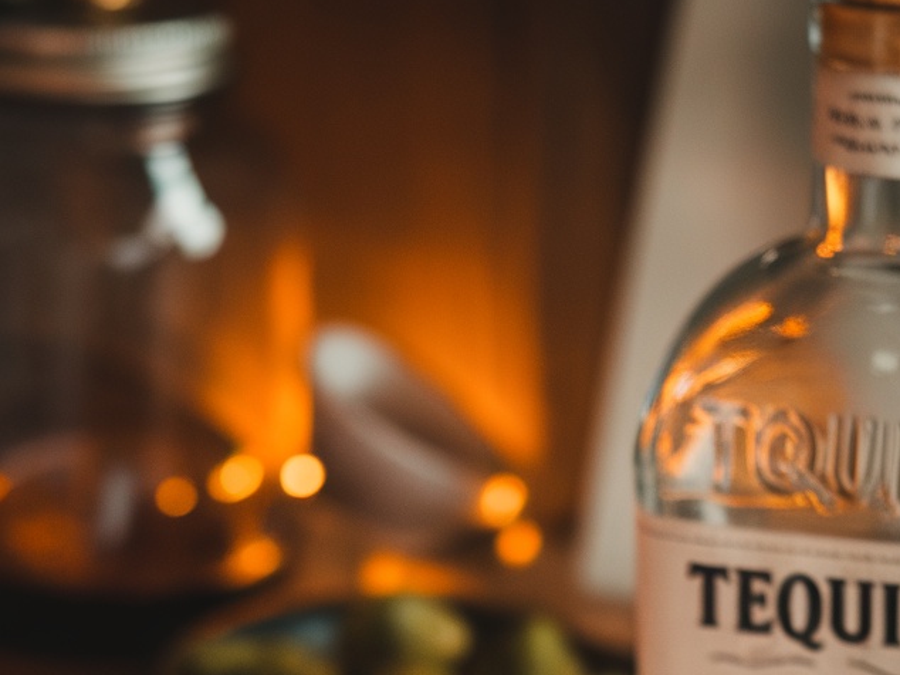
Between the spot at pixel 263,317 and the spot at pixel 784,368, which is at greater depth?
the spot at pixel 263,317
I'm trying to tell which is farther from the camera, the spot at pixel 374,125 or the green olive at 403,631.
the spot at pixel 374,125
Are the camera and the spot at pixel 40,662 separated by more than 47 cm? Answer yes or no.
yes
